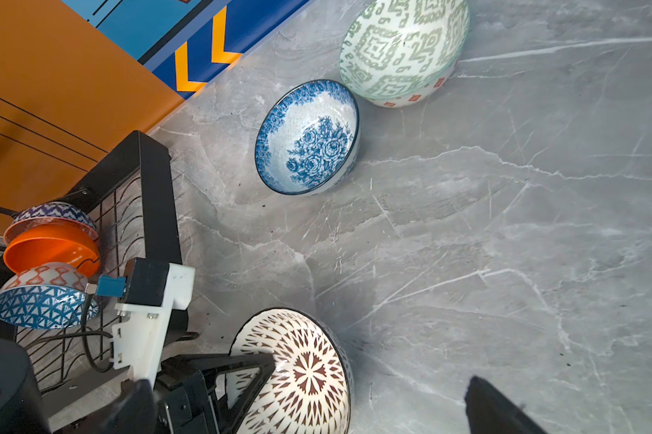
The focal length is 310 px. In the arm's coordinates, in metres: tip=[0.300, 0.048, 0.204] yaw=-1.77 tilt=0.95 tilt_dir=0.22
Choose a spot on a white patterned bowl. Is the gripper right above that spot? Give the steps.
White patterned bowl: pixel (293, 431)
Spot straight below the gripper: (425, 364)
Error right in the picture ≈ -0.107 m
Error up in the picture ≈ -0.048 m
Picture right, in the arm's axes = (cos(yaw), sin(yaw)) = (cos(-1.77), sin(-1.77)) = (-0.198, -0.980)
Picture up, in the arm's axes = (-sin(yaw), cos(yaw)) = (0.980, -0.198)
Move = error right × picture right + error up × picture up = -0.107 × (-0.198, -0.980) + (-0.048) × (0.980, -0.198) = (-0.026, 0.114) m
New position = tip + move = (0.300, 0.048) + (-0.026, 0.114) = (0.274, 0.162) m
Distance to move = √((-0.026)² + 0.114²) = 0.117 m
Lined up (within 0.02 m)? 0.117 ≥ 0.02, so no
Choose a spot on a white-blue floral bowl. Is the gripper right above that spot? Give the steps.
White-blue floral bowl: pixel (306, 147)
Spot straight below the gripper: (425, 364)
Error right in the picture ≈ -0.101 m
Error up in the picture ≈ 0.214 m
Picture right, in the arm's axes = (cos(yaw), sin(yaw)) = (cos(-1.77), sin(-1.77)) = (-0.198, -0.980)
Picture up, in the arm's axes = (-sin(yaw), cos(yaw)) = (0.980, -0.198)
Move = error right × picture right + error up × picture up = -0.101 × (-0.198, -0.980) + 0.214 × (0.980, -0.198) = (0.230, 0.057) m
New position = tip + move = (0.300, 0.048) + (0.230, 0.057) = (0.530, 0.105) m
Distance to move = √(0.230² + 0.057²) = 0.237 m
Lined up (within 0.02 m)? 0.237 ≥ 0.02, so no
